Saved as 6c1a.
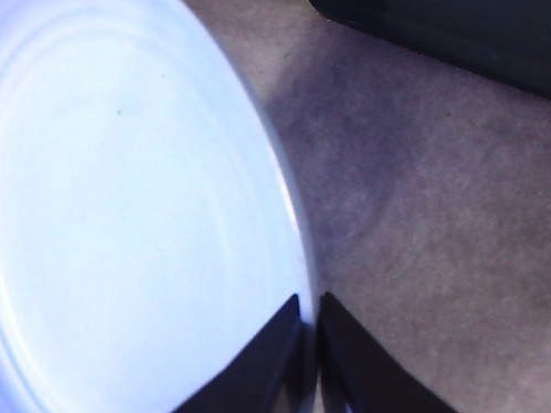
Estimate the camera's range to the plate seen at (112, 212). 175 mm
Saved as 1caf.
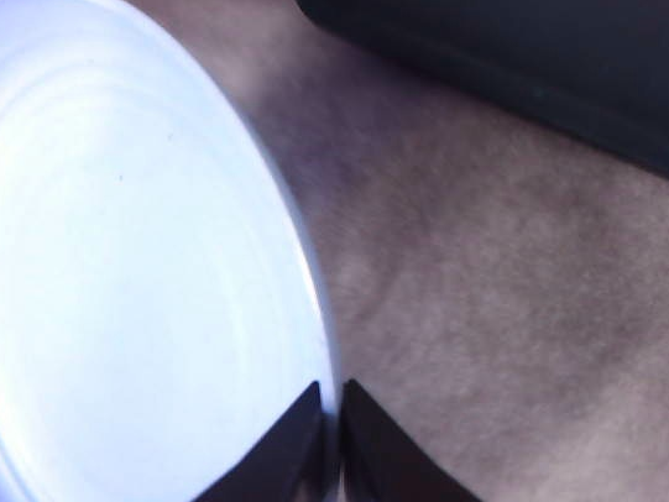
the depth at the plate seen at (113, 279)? 167 mm
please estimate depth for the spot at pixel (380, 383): 230 mm
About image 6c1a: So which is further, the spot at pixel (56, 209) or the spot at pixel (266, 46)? the spot at pixel (266, 46)
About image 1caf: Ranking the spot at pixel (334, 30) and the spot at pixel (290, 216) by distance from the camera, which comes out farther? the spot at pixel (334, 30)
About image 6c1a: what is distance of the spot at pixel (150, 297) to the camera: 170 mm
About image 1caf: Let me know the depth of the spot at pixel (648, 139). 190 mm
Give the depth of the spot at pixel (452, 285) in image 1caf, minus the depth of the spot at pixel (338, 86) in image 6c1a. -62 mm
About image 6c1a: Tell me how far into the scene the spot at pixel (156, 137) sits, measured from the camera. 154 mm
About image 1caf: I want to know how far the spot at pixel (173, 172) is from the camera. 146 mm
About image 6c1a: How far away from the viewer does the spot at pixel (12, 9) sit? 159 mm
